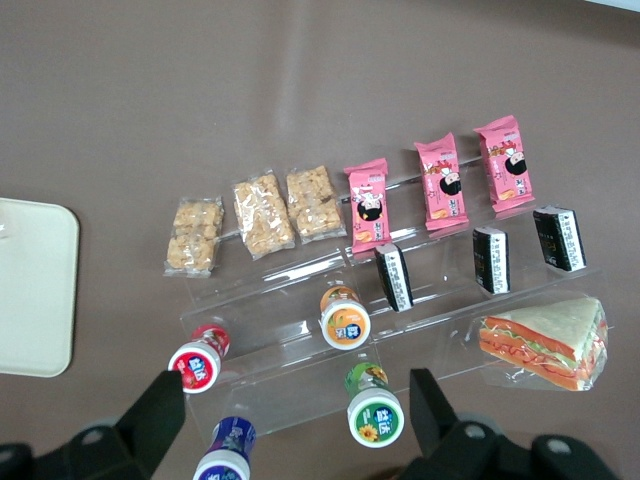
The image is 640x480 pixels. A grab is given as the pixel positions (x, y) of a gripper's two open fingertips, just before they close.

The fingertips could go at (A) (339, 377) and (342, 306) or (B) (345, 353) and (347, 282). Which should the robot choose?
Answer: B

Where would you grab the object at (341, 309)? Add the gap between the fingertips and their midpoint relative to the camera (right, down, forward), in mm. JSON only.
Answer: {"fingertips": [[313, 326], [374, 309]], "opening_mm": 75, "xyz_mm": [23, 92, 457]}

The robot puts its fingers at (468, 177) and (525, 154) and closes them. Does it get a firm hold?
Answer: Yes

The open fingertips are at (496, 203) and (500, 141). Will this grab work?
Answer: No

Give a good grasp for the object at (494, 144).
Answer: [[471, 186], [526, 159]]

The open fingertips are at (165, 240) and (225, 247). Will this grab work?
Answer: Yes

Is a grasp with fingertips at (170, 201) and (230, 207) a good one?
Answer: No

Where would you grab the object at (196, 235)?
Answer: [[166, 233], [225, 240]]

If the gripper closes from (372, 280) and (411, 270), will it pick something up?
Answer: Yes

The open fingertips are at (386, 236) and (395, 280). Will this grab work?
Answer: No

